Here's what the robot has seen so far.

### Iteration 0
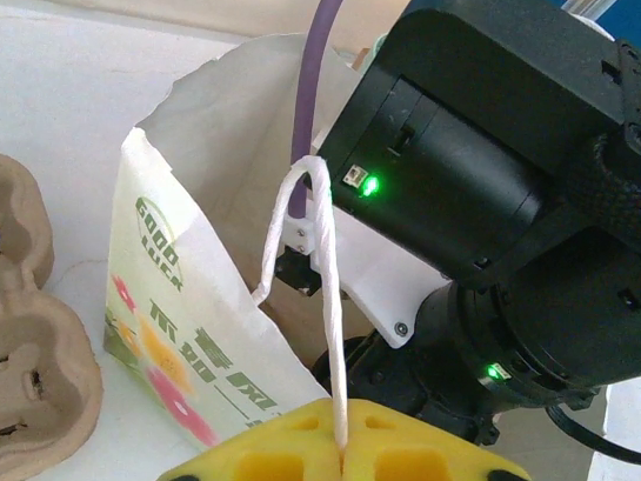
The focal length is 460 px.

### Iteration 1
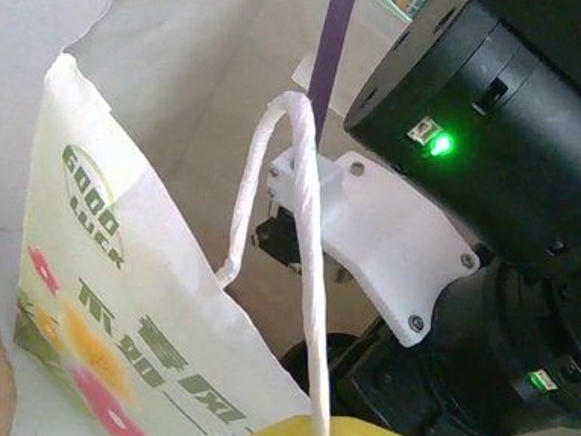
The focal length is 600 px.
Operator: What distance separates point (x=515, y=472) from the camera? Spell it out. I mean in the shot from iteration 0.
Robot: sixty-two millimetres
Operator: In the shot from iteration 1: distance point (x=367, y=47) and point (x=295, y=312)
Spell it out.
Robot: one hundred ninety-three millimetres

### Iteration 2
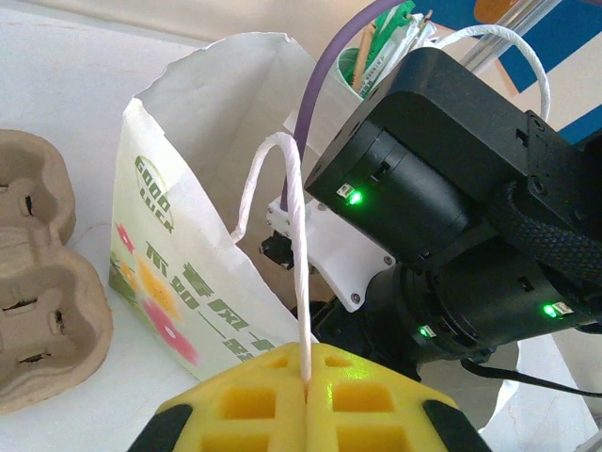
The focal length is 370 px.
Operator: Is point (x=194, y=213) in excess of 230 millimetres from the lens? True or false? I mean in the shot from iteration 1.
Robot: true
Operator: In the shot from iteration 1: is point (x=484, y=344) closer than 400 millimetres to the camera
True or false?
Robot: true

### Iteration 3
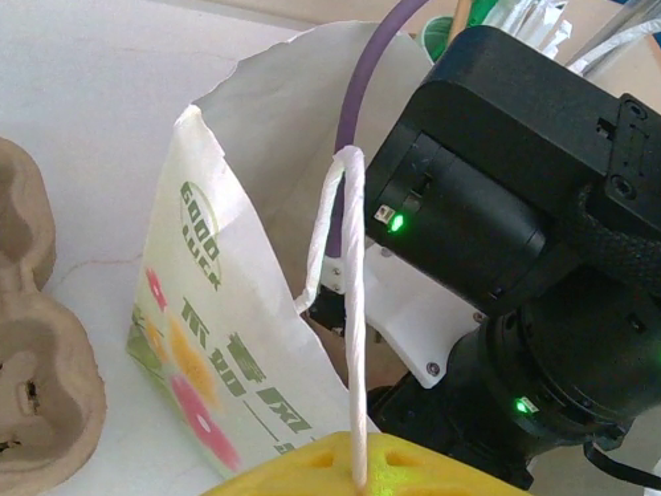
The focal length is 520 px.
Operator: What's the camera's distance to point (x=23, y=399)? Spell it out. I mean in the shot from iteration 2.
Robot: two hundred thirty-four millimetres
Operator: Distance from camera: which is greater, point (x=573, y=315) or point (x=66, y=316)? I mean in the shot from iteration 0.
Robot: point (x=66, y=316)
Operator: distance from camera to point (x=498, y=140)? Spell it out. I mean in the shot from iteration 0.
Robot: one hundred seven millimetres
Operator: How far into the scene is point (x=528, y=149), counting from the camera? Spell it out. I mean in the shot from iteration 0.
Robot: one hundred five millimetres
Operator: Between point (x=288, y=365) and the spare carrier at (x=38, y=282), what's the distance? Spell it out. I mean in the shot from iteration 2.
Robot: two hundred eighty-seven millimetres
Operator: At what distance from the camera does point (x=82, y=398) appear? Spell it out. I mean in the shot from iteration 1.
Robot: three hundred twenty-five millimetres
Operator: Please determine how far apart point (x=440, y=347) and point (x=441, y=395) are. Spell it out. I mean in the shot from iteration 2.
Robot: one hundred twenty-seven millimetres
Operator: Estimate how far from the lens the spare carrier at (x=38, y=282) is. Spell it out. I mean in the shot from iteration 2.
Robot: two hundred eighty-four millimetres
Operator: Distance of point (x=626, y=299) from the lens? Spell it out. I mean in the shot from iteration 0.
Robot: one hundred fifteen millimetres
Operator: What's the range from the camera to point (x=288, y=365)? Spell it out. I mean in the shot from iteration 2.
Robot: eighty millimetres
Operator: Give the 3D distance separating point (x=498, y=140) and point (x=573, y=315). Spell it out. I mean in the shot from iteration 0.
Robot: fifty-eight millimetres
